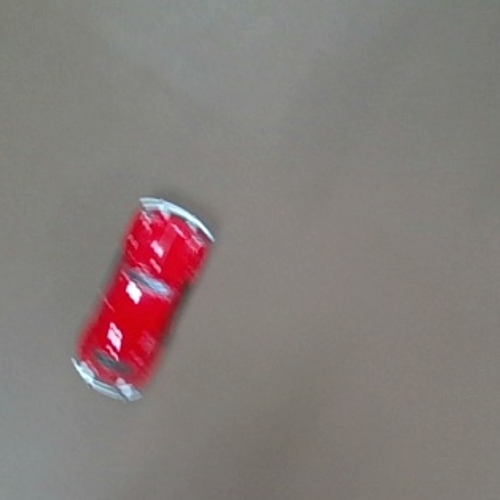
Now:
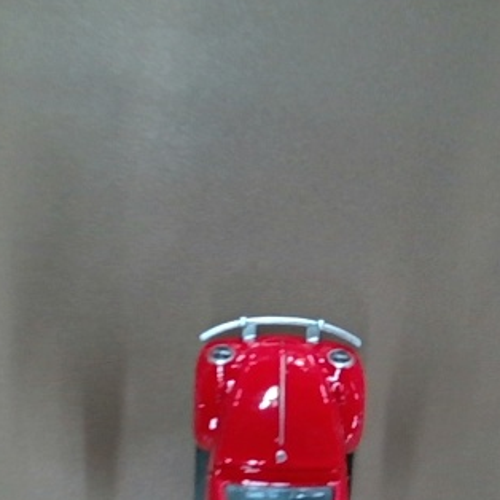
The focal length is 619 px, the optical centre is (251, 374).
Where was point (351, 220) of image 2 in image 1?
[227, 183]
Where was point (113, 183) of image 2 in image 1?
[128, 119]
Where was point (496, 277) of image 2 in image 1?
[280, 237]
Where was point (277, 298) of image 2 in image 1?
[181, 203]
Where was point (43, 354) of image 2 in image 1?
[64, 181]
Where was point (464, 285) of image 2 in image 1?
[265, 234]
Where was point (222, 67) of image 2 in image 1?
[197, 90]
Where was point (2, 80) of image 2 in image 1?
[97, 49]
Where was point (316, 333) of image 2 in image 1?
[191, 226]
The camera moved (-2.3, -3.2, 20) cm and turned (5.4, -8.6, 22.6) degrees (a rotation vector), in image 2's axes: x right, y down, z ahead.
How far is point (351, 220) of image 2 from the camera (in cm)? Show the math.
Match in image 1: (227, 183)
Lens distortion: small
Corrected for the turn = (227, 183) rotated by (-5.4, 8.6, -22.6) degrees = (259, 250)
Parallax in x = 259 - 351 = -92 px
Pixels from centre = 259 - 251 = 8 px
Depth = (focal length * move right - pixels from centre * move ahead) / parallax = (619 * (-2.3) - 8 * 20) / (-92) = (-1423.7 - 160) / (-92) = -1583.7 / (-92) = 17.2 cm
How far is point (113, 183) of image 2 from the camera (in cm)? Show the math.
Match in image 1: (128, 119)
Lens distortion: small
Corrected for the turn = (128, 119) rotated by (-5.4, 8.6, -22.6) degrees = (150, 234)
Parallax in y = 234 - 183 = 51 px
Pixels from centre = 234 - 374 = -140 px
Depth = (focal length * move down - pixels from centre * move ahead) / parallax = (619 * (-3.2) - (-140) * 20) / 51 = (-1980.8 - (-2800)) / 51 = 819.2 / 51 = 16.1 cm
